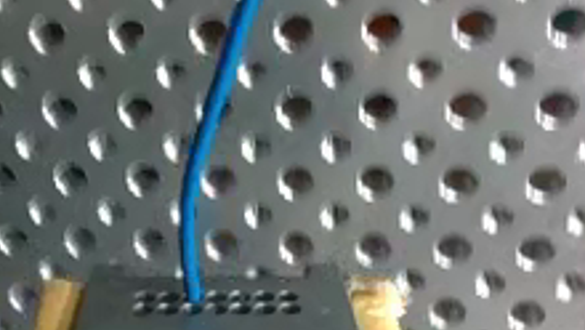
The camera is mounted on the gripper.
depth to point column 514, row 192: 20 centimeters
point column 9, row 238 z-depth: 22 centimeters
point column 277, row 27 → point column 105, row 214 length: 7 centimeters
less depth (point column 277, row 27 vs point column 9, row 254): point column 277, row 27
point column 487, row 251 camera depth: 21 centimeters
distance from point column 9, row 238 to point column 487, row 251: 13 centimeters
